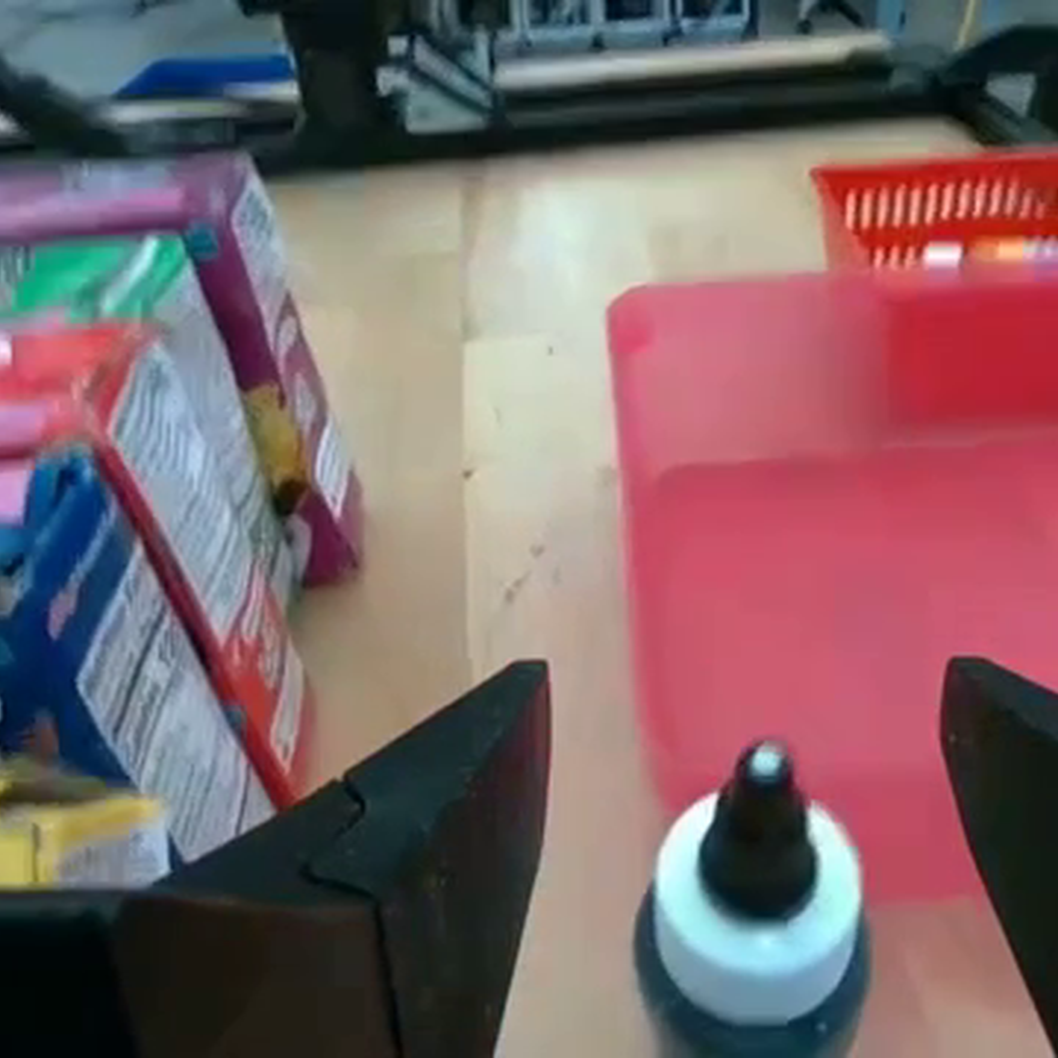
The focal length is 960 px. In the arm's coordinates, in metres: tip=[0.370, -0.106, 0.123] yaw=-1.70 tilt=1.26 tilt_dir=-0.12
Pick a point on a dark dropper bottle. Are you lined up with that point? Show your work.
Dark dropper bottle: pixel (756, 909)
Spot straight below the gripper: (738, 794)
Error right in the image ≈ 0.002 m
Error up in the image ≈ -0.012 m
Image right, in the arm's axes = (cos(yaw), sin(yaw)) = (cos(-1.70), sin(-1.70)) = (-0.129, -0.992)
Image up, in the arm's axes = (-sin(yaw), cos(yaw)) = (0.992, -0.129)
Move = error right × image right + error up × image up = 0.002 × (-0.129, -0.992) + (-0.012) × (0.992, -0.129) = (-0.012, 0.000) m
Goal = tip + move = (0.370, -0.106) + (-0.012, 0.000) = (0.358, -0.106) m
Distance to move = √((-0.012)² + 0.000²) = 0.012 m
Lined up (within 0.02 m)? 0.012 < 0.02, so yes
